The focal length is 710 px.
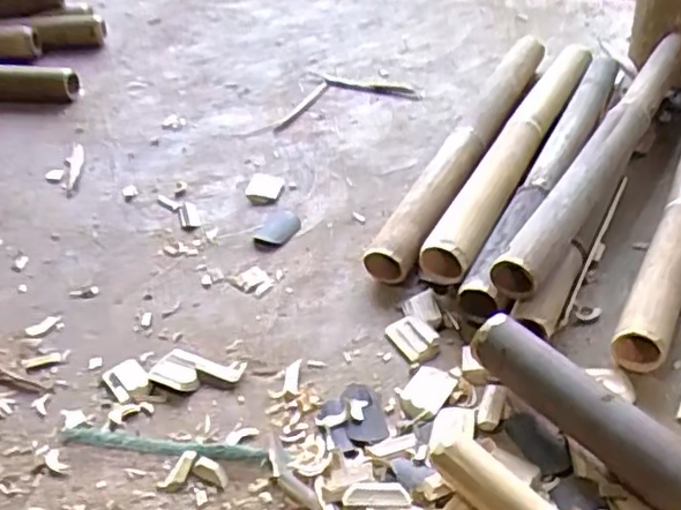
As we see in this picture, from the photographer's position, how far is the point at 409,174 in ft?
3.307

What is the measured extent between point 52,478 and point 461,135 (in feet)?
2.189

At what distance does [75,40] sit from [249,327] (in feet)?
2.715

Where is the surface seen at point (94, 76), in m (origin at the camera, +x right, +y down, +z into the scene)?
(-0.445, -0.322, 1.273)

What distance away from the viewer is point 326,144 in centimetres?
108.3

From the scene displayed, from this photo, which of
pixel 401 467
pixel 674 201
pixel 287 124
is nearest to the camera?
pixel 401 467

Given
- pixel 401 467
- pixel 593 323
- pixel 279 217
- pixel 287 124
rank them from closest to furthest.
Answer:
1. pixel 401 467
2. pixel 593 323
3. pixel 279 217
4. pixel 287 124

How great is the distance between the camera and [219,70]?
1.262 metres

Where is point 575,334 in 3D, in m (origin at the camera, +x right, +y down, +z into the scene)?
(0.247, 0.083, 0.741)

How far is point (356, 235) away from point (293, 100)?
1.225 feet

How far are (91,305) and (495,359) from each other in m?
0.478

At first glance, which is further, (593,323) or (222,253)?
(222,253)

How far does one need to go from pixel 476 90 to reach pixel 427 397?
2.105ft

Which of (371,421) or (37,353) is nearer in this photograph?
(371,421)

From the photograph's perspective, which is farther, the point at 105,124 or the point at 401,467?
the point at 105,124

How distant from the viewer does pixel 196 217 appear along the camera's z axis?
3.116 ft

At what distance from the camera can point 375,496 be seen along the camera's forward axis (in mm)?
597

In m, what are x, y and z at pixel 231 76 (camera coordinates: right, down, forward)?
(-0.192, -0.314, 1.243)

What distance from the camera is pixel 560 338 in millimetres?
743

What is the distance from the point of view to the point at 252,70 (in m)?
1.278

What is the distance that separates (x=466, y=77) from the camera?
1202mm

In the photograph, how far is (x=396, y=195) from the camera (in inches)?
38.31

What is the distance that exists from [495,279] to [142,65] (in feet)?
2.843
